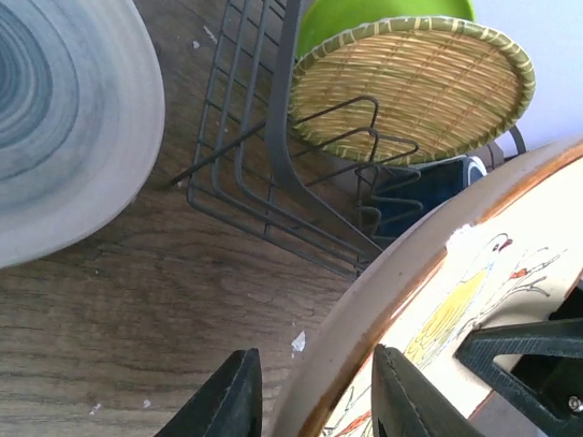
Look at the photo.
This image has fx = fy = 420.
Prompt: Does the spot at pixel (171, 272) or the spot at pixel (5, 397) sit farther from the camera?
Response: spot at pixel (171, 272)

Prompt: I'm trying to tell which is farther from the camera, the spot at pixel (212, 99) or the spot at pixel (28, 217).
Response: spot at pixel (212, 99)

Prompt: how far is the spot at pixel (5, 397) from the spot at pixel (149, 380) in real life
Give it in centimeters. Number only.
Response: 6.4

